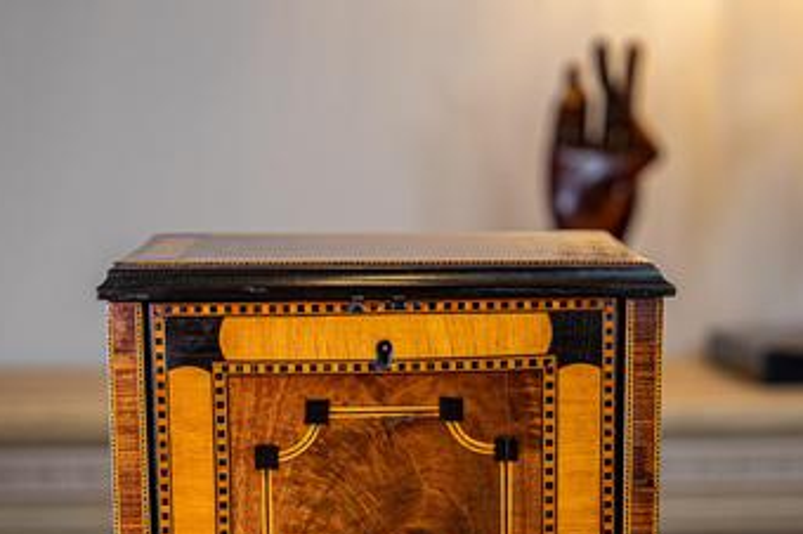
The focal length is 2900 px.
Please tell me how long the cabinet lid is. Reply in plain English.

The longest visible dimension of the cabinet lid is 23 cm.

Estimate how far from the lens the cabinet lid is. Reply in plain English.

The cabinet lid sits 127 cm from the camera.

